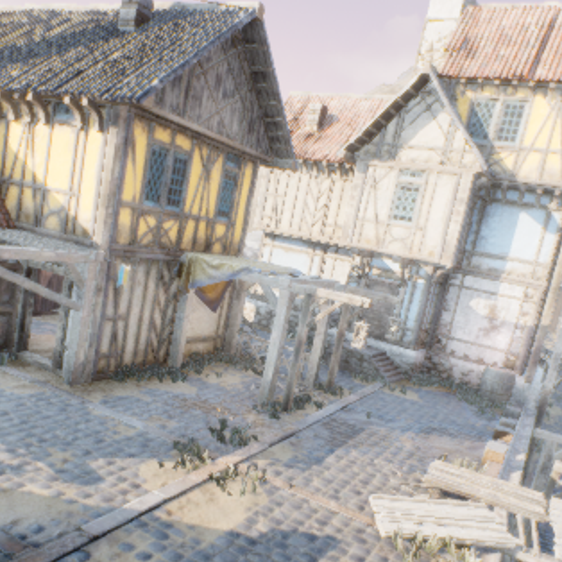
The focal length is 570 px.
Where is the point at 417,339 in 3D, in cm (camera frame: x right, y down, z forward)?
(465, 204, 1969)

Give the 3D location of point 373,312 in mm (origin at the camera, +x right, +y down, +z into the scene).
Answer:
(3232, 1166, 20377)

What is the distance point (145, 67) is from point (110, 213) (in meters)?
3.03

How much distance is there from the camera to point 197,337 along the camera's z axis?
627 inches

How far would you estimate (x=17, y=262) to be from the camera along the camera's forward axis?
13033 mm

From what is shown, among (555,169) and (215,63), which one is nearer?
(215,63)

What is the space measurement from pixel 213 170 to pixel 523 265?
10.7 meters

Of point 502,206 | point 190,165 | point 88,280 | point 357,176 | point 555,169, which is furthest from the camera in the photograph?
point 357,176

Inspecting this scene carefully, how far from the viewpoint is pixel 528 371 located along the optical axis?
61.5 feet

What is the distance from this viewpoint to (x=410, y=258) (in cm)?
1959

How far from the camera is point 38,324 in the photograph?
657 inches

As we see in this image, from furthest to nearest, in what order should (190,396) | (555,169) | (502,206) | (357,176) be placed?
1. (357,176)
2. (502,206)
3. (555,169)
4. (190,396)

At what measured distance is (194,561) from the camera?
6570mm

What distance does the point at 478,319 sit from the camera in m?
19.6

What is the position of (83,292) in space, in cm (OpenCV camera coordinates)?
(-412, 27, 1174)

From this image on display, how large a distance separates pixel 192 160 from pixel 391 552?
9842 millimetres

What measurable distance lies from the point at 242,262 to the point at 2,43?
815cm

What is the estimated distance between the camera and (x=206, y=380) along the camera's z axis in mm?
14436

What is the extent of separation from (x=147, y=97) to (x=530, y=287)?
45.0 feet

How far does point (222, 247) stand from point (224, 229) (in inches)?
19.7

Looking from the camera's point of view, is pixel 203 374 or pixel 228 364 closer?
pixel 203 374

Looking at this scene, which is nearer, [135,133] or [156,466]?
[156,466]

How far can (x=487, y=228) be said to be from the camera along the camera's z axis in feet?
64.3
